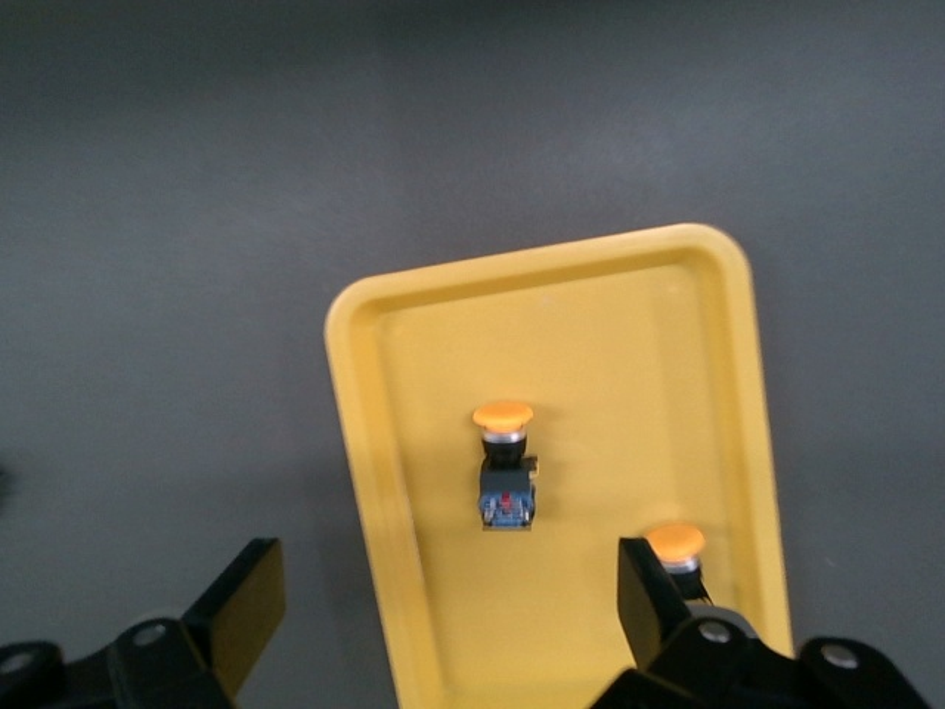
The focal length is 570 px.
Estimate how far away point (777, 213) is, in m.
0.361
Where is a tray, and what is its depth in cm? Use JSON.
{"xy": [620, 341], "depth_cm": 38.2}
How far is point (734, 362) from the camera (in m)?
0.352
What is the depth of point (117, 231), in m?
0.417
